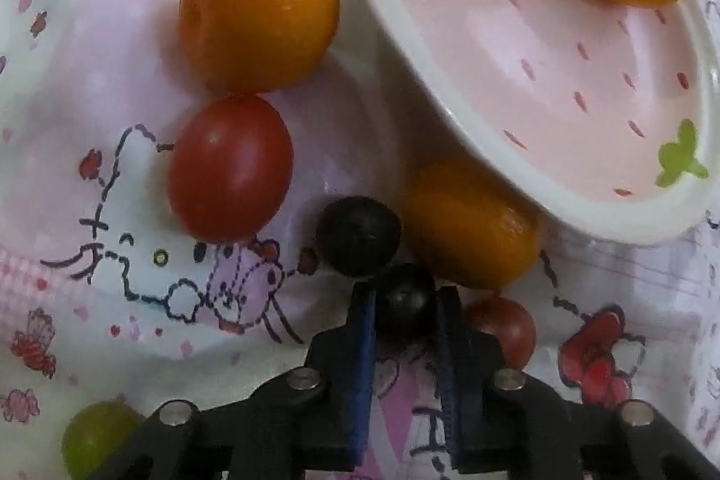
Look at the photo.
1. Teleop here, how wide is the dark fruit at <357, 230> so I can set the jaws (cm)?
About 2.3cm.
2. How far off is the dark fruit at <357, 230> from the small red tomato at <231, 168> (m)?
The distance is about 0.038m.
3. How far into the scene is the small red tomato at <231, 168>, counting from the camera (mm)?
Roughly 93mm.
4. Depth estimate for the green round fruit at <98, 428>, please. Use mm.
It's 75mm away.
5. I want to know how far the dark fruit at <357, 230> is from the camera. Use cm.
The depth is 11.3cm.
